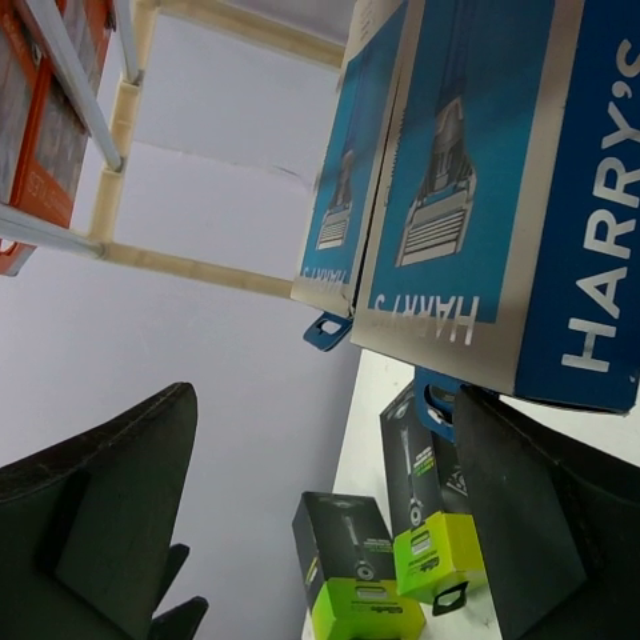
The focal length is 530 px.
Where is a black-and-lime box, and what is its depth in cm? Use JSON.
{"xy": [436, 543], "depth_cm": 43.2}
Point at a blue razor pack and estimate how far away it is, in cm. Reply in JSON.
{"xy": [536, 136], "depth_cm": 12.1}
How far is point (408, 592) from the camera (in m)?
0.461
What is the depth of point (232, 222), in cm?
78.4
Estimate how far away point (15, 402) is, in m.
0.720
